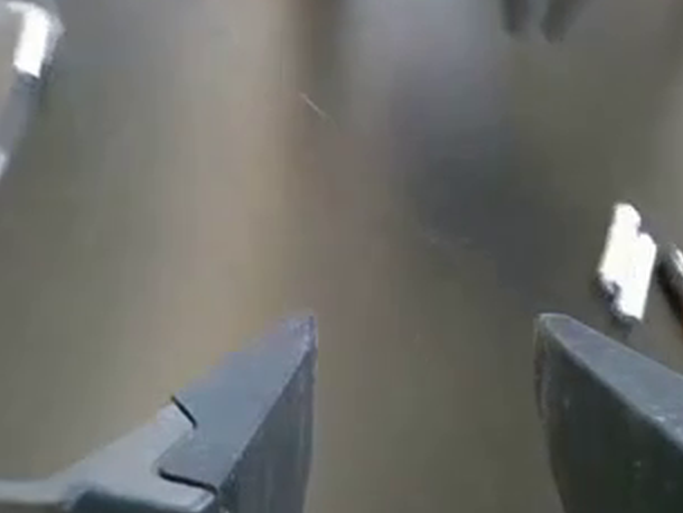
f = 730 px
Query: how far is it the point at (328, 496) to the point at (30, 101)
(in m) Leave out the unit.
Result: 0.250
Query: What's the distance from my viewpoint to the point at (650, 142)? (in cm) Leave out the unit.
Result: 37.0
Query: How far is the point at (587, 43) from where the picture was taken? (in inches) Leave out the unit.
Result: 15.9
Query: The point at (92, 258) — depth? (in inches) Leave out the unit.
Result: 13.0
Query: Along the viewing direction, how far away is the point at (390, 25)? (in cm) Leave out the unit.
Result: 40.9
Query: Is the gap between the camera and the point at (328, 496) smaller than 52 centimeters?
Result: Yes.
